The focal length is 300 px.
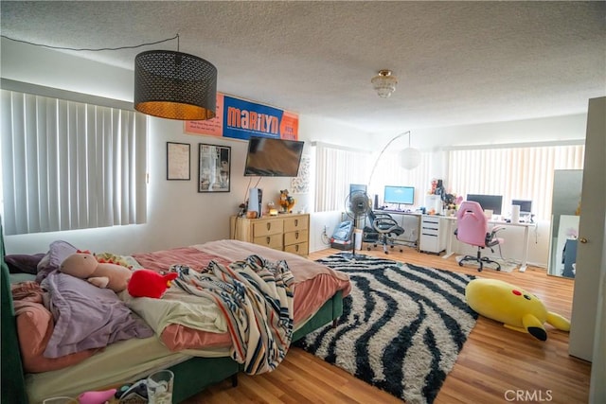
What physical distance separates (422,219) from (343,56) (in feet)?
12.9

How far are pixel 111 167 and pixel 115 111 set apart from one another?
578 mm

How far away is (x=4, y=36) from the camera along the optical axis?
2.42 m

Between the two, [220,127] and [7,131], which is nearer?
[7,131]

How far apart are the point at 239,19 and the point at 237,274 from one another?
176 cm

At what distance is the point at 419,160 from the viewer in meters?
5.57

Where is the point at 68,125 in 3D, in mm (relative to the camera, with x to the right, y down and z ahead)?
(-2156, -705, 2764)

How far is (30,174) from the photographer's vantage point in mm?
2584

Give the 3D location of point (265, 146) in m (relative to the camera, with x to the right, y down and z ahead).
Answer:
(-0.52, -0.78, 4.21)

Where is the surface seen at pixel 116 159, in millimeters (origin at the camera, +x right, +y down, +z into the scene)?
(-1913, -438, 3090)

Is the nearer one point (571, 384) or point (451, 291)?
point (571, 384)

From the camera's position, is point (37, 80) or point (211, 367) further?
point (37, 80)

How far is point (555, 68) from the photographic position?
111 inches

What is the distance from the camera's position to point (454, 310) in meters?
3.11

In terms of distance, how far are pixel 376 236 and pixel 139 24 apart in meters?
5.03

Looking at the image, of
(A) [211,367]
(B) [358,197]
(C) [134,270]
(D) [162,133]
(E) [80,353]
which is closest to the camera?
(E) [80,353]

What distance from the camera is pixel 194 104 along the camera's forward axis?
1.70m

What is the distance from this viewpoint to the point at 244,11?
1966mm

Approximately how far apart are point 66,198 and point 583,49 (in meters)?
4.61

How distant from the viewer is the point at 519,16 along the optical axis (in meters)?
1.94

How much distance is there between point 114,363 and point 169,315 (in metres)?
0.30

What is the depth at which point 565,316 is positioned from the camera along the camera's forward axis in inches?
123

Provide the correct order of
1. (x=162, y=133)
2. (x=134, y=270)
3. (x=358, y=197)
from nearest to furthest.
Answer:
(x=134, y=270)
(x=162, y=133)
(x=358, y=197)
